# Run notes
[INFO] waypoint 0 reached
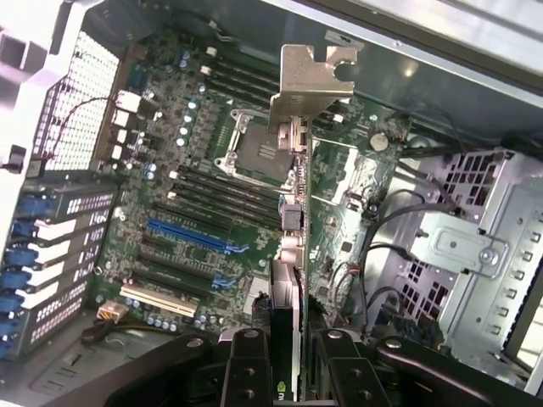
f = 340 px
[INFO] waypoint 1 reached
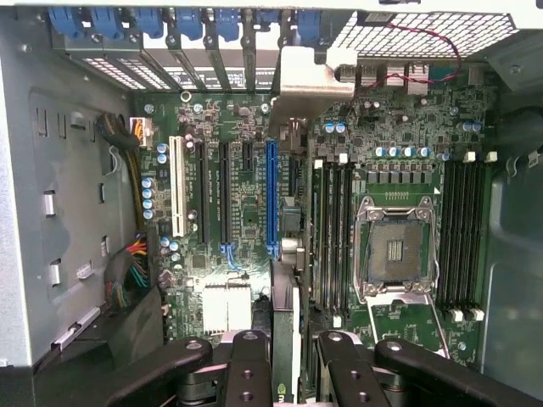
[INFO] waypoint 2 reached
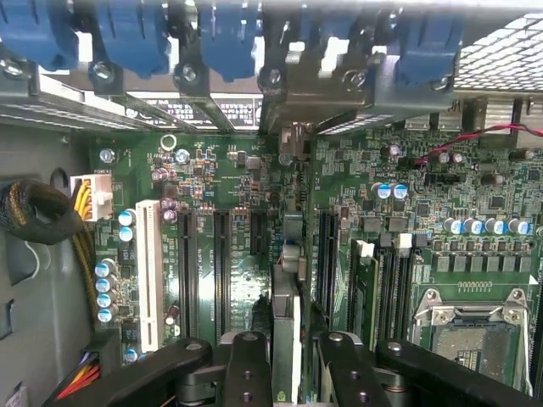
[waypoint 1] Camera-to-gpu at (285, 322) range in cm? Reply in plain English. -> It's roughly 12.6 centimetres from the lens.
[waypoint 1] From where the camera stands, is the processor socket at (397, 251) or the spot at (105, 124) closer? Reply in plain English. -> Looks like the spot at (105, 124).
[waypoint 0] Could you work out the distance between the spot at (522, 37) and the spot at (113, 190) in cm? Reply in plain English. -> About 49.5 centimetres, straight-line.
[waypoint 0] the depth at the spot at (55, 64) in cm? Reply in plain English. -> 22.6 centimetres.
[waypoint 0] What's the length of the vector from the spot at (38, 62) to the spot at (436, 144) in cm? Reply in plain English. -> 44.8 centimetres or so.
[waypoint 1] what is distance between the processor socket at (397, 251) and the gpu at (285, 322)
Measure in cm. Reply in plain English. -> That's roughly 21.9 centimetres.
